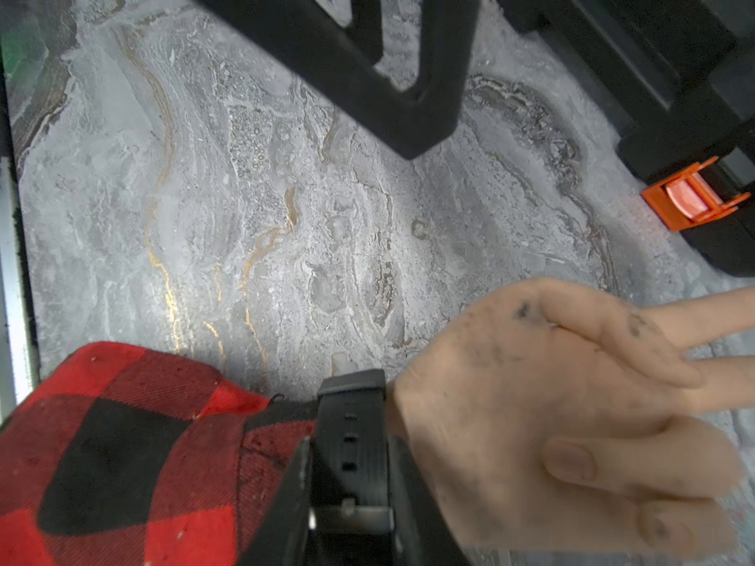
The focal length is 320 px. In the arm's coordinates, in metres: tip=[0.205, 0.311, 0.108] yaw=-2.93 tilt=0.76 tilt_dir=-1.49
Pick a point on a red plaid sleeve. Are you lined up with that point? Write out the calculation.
Red plaid sleeve: pixel (86, 502)
Where the gripper would land, going straight down: (355, 457)
Offset right in the image ≈ -0.091 m
Offset up in the image ≈ -0.019 m
Image right, in the arm's axes = (cos(yaw), sin(yaw)) = (cos(-2.93), sin(-2.93)) = (-0.978, -0.210)
Image up, in the arm's axes = (-sin(yaw), cos(yaw)) = (0.210, -0.978)
Move = offset right · image right + offset up · image up = -0.091 · (-0.978, -0.210) + (-0.019) · (0.210, -0.978) = (0.085, 0.038) m
Goal = tip + move = (0.205, 0.311) + (0.085, 0.038) = (0.290, 0.349) m
Length of the move = √(0.085² + 0.038²) = 0.093 m
Lined up (within 0.02 m)? 0.093 ≥ 0.02, so no
